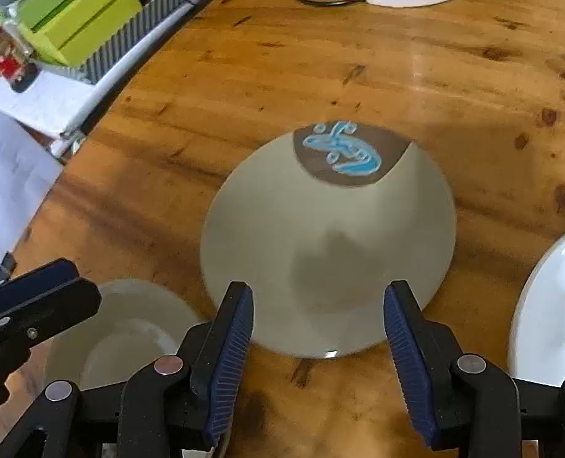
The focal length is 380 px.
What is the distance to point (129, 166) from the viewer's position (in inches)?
12.93

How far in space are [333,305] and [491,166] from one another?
13.2 cm

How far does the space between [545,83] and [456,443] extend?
0.276 metres

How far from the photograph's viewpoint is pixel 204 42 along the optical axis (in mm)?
390

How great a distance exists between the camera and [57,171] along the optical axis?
1.102 metres

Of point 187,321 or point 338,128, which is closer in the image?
point 187,321

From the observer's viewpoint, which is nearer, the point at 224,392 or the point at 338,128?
the point at 224,392

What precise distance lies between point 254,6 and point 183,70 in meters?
0.125

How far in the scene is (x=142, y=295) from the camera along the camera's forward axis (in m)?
0.238

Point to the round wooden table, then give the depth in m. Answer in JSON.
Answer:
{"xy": [502, 83], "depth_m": 0.237}

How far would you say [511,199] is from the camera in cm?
19.8

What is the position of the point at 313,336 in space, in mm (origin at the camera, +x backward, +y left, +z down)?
(-190, -15, 56)

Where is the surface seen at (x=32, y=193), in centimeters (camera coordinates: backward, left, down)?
(-104.7, 82.3, -9.4)

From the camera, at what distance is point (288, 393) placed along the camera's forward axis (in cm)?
19.5

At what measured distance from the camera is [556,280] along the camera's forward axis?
0.121m

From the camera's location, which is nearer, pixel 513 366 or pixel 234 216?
pixel 513 366

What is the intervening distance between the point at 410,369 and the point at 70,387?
0.081 meters

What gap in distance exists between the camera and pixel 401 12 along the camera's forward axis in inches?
12.29
